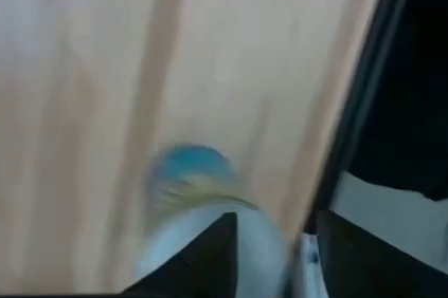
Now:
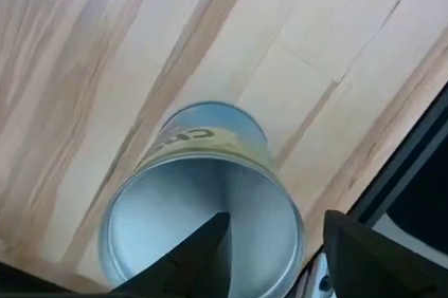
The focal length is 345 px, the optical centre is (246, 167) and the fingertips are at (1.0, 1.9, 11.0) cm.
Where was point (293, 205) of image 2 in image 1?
[271, 218]
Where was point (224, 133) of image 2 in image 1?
[198, 179]
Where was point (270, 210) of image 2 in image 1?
[256, 227]
